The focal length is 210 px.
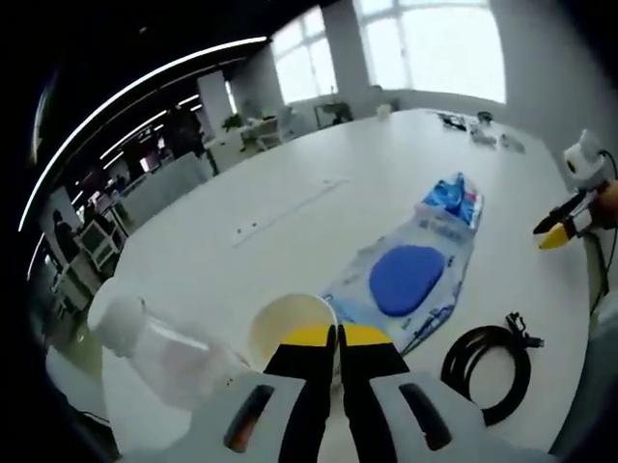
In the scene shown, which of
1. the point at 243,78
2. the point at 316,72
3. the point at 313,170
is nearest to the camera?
the point at 313,170

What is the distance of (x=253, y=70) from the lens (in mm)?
3501

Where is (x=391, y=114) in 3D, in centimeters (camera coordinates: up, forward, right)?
(86.7, 120.6, 43.3)

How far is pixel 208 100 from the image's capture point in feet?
11.79

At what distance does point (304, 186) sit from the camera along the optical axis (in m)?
0.48

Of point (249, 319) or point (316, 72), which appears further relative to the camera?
point (316, 72)

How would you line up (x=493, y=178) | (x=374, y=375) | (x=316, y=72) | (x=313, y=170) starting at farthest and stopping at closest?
(x=316, y=72) → (x=313, y=170) → (x=493, y=178) → (x=374, y=375)

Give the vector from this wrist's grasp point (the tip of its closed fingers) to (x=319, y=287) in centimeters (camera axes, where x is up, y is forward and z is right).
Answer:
(-1.2, 12.7, -1.1)

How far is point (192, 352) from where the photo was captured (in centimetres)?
7.2

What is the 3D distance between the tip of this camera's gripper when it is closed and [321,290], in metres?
0.12

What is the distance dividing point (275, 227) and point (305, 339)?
0.986 feet

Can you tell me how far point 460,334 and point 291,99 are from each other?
176.58 inches

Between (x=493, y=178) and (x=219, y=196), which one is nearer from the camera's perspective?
(x=493, y=178)

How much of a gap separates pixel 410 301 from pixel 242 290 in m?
0.22

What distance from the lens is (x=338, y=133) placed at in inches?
35.09

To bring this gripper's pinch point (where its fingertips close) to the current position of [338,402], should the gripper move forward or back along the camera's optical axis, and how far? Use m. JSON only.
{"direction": "forward", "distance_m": 0.018}

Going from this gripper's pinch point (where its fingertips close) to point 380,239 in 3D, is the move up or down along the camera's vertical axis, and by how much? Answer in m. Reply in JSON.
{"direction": "up", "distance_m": 0.048}

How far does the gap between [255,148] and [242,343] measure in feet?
10.48

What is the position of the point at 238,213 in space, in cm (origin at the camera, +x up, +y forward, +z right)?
(5.7, 44.7, -21.6)

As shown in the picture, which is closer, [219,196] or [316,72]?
[219,196]

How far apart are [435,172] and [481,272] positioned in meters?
0.31

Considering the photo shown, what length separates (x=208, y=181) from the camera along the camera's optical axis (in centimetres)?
75.1

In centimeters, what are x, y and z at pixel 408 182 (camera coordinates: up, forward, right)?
(12.0, 41.3, 17.2)

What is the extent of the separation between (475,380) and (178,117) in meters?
2.80

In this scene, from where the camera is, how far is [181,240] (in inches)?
16.38

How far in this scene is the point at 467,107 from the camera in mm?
1495

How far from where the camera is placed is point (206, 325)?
0.745 ft
